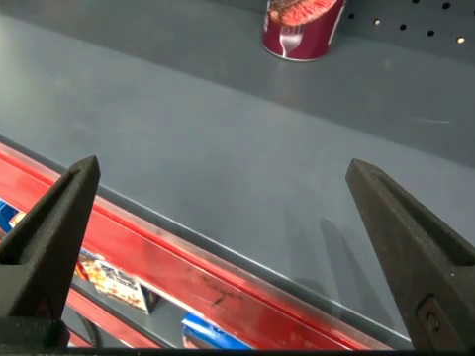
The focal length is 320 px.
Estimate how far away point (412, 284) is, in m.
0.085
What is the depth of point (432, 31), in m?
0.347
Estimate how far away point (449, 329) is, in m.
0.072
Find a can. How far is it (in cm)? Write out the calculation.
Position in the image: (301, 20)
Edges: (264, 30), (334, 30)
Span in the image = 334 - 264 = 70 px
Physical span ≈ 7.2 cm
Depth = focal length * physical span / span in the image = 320 * 7.2 / 70 = 32.9 cm
